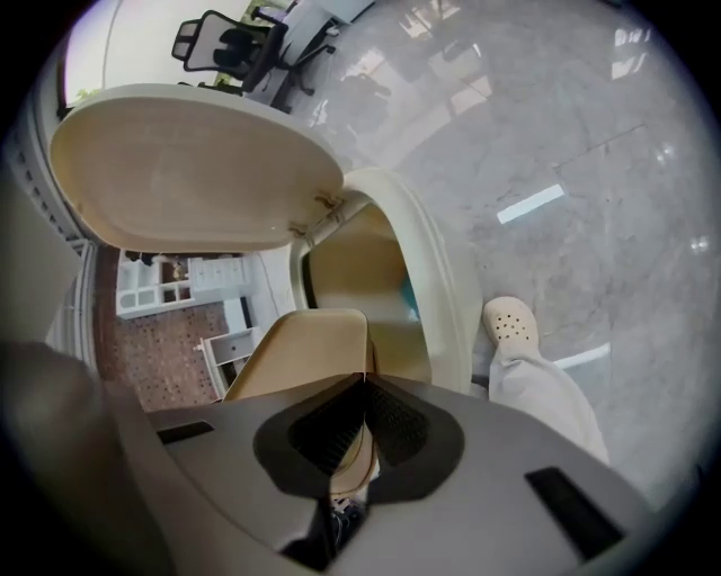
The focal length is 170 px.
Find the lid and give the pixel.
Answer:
(181,169)

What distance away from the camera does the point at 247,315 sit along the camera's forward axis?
6.802ft

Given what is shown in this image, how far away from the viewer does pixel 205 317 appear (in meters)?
1.692

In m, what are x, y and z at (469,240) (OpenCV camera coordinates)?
(0.297, -0.132, 0.423)

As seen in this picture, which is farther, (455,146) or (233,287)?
(233,287)

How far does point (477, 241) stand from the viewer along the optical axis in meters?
0.410

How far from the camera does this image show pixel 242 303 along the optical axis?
2.089m

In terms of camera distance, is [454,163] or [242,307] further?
[242,307]

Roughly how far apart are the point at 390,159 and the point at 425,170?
0.488ft

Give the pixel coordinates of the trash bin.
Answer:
[434, 281]

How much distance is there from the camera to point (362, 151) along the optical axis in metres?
0.590

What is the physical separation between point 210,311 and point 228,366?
2.480ft

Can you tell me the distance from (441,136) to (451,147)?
0.191 feet

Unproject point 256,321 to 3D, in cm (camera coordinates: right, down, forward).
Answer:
(-142.4, 45.4, 203.2)

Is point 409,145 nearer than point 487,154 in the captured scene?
No

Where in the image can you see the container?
[299, 353]

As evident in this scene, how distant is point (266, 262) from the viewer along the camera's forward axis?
4.701ft

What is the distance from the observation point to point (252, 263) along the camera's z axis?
1.779 metres

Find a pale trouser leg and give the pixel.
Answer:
(546, 394)

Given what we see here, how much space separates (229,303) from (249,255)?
2.448ft

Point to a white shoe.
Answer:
[513,325]

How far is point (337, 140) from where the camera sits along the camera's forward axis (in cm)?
66.3
